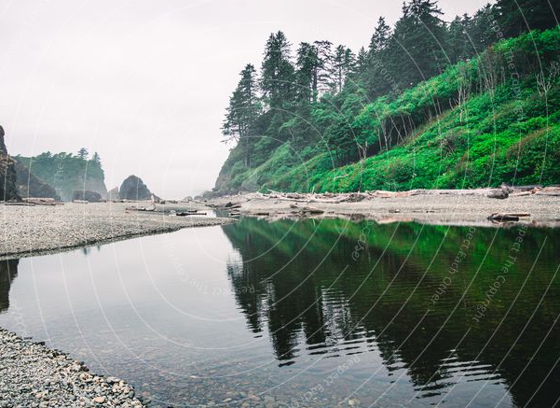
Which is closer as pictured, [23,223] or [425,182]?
[23,223]

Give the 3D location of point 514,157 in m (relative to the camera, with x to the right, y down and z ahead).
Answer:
(27.34, -5.34, 46.46)

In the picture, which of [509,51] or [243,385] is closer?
[243,385]

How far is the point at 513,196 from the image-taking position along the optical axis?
43668 millimetres

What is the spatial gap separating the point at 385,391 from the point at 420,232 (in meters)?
26.9

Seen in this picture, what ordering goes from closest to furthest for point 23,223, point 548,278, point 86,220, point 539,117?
point 548,278
point 23,223
point 86,220
point 539,117

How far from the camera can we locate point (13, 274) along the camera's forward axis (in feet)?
58.9

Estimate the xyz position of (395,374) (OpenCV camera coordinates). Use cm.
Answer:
(267, 399, 874)

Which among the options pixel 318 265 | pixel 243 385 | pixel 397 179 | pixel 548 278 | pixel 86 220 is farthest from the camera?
pixel 397 179

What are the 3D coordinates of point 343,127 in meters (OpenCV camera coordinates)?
(12.51, -15.22, 77.02)

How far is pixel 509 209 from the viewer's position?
136ft

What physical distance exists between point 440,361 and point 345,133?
6989cm

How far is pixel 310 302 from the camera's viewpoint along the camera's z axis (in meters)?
14.7

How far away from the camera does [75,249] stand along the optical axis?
26.5 m

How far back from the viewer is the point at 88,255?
961 inches

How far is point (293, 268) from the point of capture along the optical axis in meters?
21.2

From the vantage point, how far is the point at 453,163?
5495 centimetres

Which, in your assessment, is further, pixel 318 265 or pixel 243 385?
pixel 318 265

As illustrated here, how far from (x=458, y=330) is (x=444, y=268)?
8.64 m

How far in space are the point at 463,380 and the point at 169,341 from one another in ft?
25.5

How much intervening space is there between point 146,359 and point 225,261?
14.2 meters

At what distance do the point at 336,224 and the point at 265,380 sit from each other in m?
35.4

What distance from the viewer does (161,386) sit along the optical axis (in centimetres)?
792
